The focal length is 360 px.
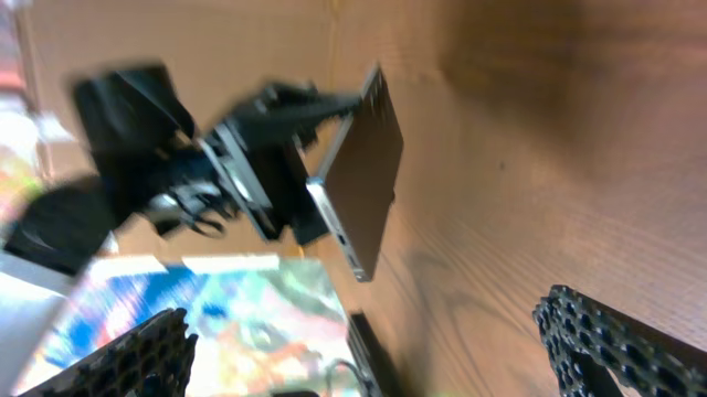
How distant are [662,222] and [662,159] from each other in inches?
1.23

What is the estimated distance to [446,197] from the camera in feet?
1.185

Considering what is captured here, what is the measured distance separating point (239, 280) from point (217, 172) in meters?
0.780

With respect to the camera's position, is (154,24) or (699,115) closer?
(699,115)

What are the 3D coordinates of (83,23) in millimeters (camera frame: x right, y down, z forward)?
(-515, -335, 685)

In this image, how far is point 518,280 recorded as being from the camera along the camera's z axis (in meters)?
0.266

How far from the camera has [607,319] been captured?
2.86 inches

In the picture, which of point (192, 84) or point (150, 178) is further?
point (192, 84)

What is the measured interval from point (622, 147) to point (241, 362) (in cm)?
109.6

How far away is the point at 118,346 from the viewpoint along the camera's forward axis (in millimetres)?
71

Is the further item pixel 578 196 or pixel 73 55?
pixel 73 55

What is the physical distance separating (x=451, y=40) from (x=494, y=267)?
223 millimetres

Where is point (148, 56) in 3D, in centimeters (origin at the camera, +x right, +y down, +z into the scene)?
(-41.4, -28.8, 73.0)

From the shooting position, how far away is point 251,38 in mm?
764

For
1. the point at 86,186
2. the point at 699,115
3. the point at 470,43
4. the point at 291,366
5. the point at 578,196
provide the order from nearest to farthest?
the point at 699,115, the point at 578,196, the point at 86,186, the point at 470,43, the point at 291,366

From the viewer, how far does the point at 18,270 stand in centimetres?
25.1

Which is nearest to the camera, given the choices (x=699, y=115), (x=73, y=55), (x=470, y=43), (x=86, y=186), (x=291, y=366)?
(x=699, y=115)

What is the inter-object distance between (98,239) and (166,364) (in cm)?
23.4

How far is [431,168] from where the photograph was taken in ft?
1.282

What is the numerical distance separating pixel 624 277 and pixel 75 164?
93.4cm

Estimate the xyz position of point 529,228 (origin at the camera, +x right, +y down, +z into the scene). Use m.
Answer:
(0.129, 0.023, 0.257)

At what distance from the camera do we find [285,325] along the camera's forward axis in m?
1.041

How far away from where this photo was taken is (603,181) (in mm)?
204
